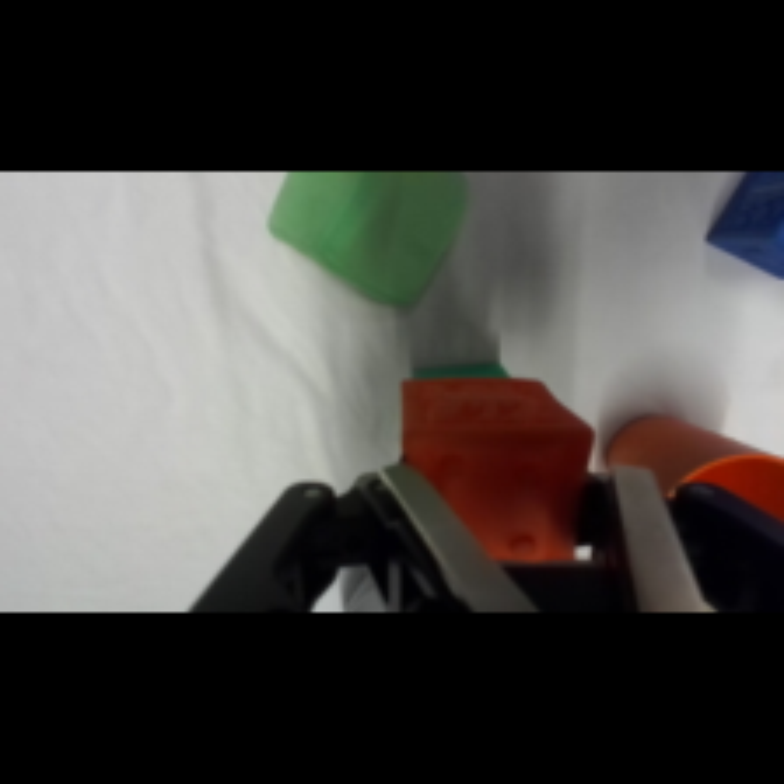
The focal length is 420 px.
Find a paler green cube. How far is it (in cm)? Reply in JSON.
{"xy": [372, 229], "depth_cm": 21.6}
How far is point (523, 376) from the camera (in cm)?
27.7
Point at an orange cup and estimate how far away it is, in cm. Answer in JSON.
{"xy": [691, 460], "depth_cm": 21.6}
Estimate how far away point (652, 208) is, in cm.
24.5
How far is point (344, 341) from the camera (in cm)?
27.5
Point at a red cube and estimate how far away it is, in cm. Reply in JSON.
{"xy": [495, 460], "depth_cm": 12.4}
